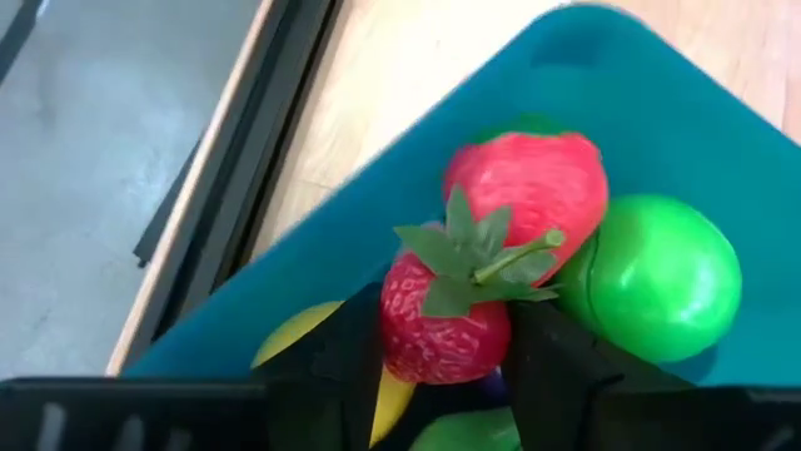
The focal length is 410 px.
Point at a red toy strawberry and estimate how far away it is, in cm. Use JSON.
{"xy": [452, 281], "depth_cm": 8.2}
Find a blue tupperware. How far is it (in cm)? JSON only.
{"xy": [588, 70], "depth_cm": 11.3}
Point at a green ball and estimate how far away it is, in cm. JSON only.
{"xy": [648, 279], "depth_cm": 10.3}
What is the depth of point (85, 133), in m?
1.08
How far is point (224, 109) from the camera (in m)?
0.15
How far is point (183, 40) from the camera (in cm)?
114.7
